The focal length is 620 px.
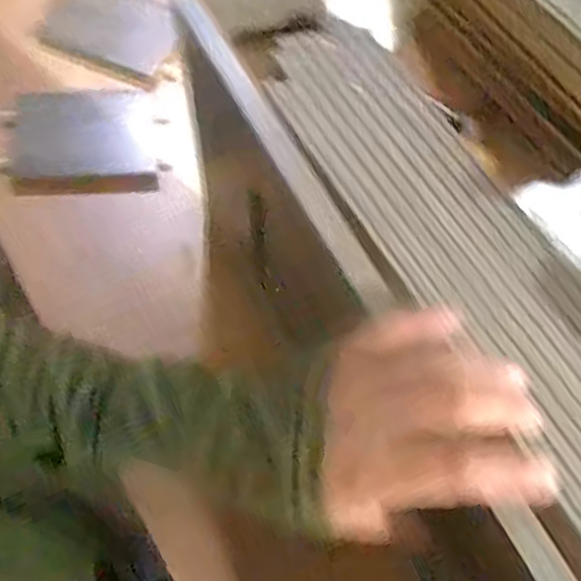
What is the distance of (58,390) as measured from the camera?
0.33 m

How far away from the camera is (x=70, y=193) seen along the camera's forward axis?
2.058 ft

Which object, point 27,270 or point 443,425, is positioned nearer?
point 443,425

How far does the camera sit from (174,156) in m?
0.69

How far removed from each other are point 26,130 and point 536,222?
53.5cm

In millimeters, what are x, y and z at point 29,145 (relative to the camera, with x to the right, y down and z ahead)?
(-283, -157, 647)

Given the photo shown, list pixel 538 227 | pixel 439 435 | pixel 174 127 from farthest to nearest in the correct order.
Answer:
pixel 174 127 > pixel 538 227 > pixel 439 435

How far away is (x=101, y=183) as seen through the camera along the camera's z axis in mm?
633

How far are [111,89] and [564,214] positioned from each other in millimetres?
501

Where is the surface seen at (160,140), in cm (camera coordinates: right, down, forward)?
(-15.0, -17.1, 69.3)

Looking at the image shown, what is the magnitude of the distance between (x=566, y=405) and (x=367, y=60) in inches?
16.31

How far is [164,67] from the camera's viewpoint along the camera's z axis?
70.3cm

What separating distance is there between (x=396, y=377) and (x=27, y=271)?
0.49m

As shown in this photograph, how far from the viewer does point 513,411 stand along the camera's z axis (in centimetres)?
28.1

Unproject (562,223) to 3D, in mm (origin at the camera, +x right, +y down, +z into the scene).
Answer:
(252, -63, 592)

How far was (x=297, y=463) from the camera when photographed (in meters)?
0.28

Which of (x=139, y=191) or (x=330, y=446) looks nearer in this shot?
(x=330, y=446)

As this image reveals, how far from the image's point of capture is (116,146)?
678 mm

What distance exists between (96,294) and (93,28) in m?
0.32

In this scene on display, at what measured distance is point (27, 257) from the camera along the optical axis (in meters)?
0.64

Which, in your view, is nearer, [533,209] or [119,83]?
[533,209]

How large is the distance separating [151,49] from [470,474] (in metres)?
0.62

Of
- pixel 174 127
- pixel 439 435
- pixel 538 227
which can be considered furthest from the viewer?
pixel 174 127
